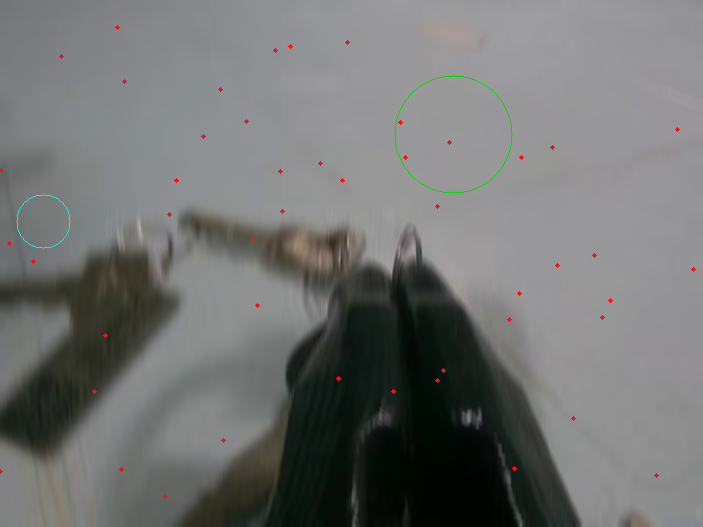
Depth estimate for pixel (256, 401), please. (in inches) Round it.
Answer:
4
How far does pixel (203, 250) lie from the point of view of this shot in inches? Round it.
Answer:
6
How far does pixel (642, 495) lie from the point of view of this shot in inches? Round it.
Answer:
4
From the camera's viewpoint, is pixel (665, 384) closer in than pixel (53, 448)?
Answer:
no
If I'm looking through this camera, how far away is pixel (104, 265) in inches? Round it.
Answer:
5
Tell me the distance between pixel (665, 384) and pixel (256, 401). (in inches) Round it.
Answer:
4
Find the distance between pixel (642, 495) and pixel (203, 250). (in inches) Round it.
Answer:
5
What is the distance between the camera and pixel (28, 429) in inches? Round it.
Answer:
4
